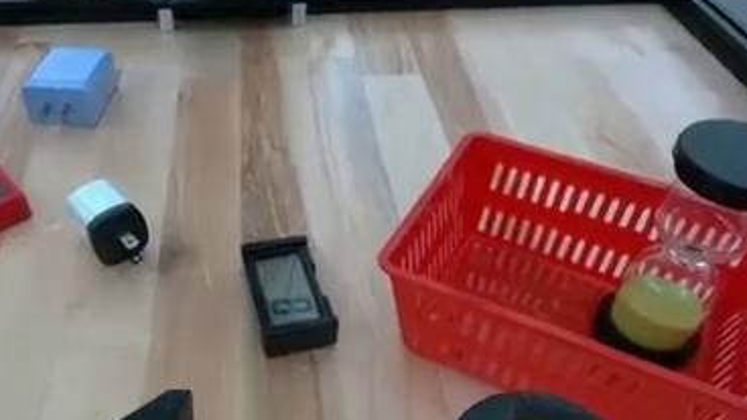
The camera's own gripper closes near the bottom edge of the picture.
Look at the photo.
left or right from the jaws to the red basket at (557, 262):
Right.
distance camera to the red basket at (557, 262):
13 inches.
